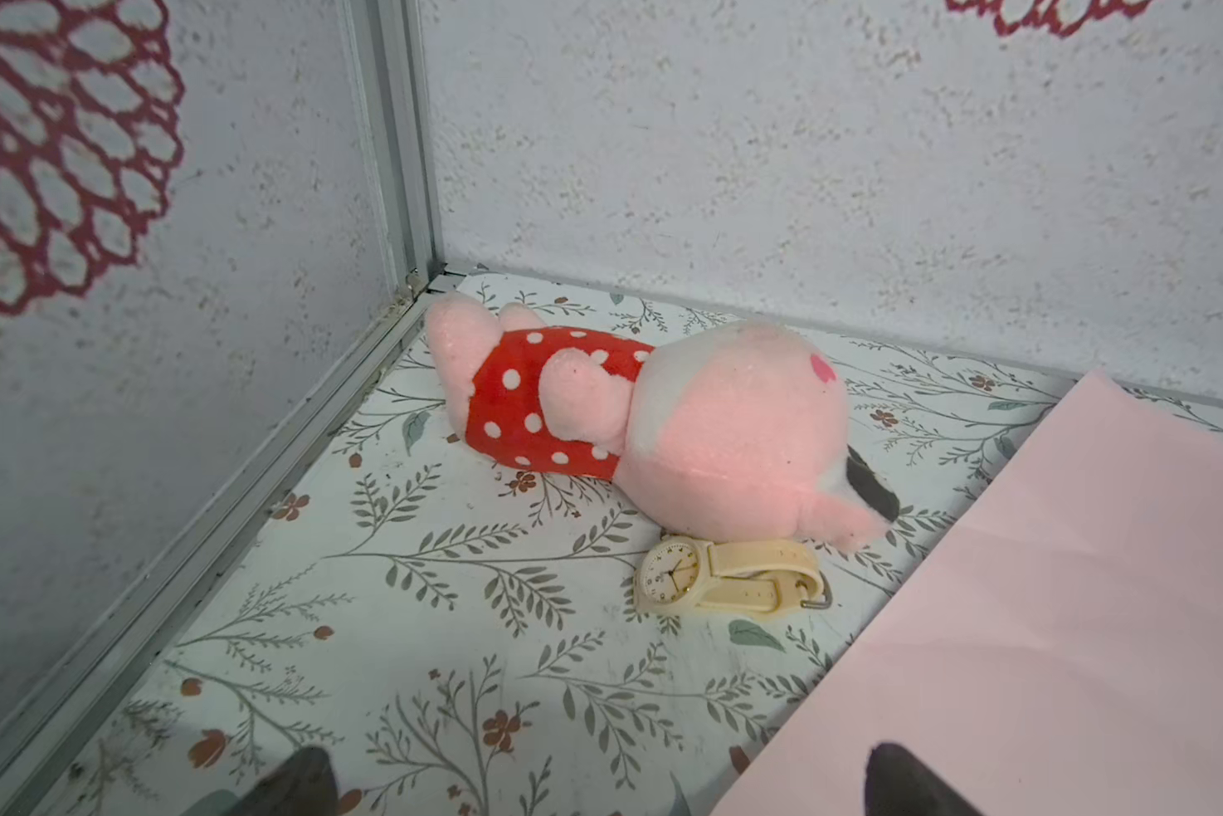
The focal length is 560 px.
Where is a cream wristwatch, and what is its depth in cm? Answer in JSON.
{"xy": [694, 575], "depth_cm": 22.3}
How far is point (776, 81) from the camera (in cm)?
35.8
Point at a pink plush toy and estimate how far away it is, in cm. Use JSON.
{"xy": [712, 419], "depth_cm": 20.0}
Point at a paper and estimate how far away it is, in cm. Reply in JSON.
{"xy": [1160, 652], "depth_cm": 23.9}
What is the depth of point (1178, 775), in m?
0.20
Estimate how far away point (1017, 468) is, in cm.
31.4
